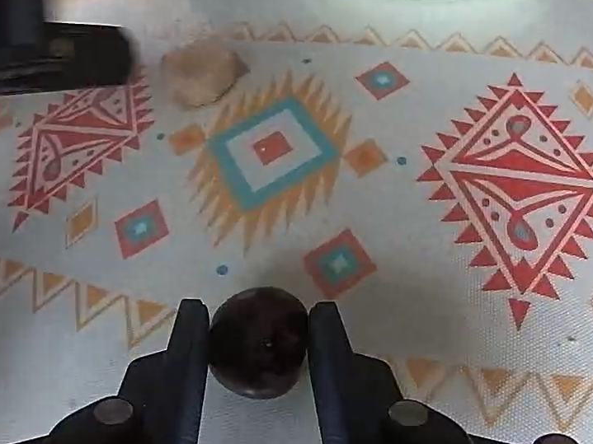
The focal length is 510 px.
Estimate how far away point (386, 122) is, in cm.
18.7
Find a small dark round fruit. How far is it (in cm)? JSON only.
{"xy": [261, 327], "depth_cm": 11.9}
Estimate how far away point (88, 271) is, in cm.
16.9
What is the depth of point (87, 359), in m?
0.146
